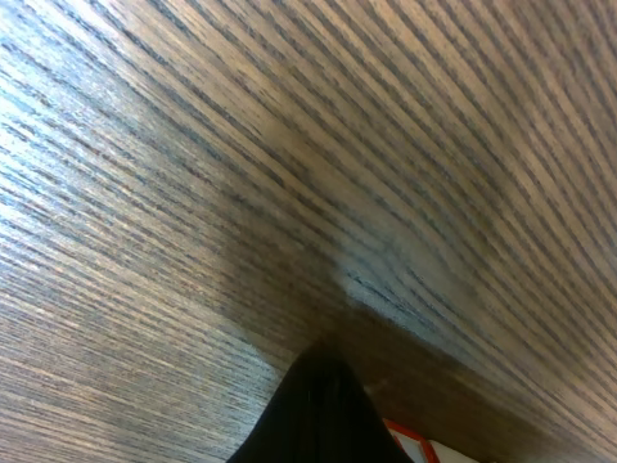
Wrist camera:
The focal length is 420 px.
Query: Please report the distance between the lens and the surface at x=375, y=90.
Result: 6.8 centimetres
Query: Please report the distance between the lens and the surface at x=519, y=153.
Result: 7.7 centimetres
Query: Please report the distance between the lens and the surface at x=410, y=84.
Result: 6.8 centimetres
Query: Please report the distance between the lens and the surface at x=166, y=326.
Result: 8.5 centimetres
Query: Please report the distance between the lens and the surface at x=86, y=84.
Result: 6.2 centimetres
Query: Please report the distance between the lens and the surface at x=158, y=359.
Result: 8.9 centimetres
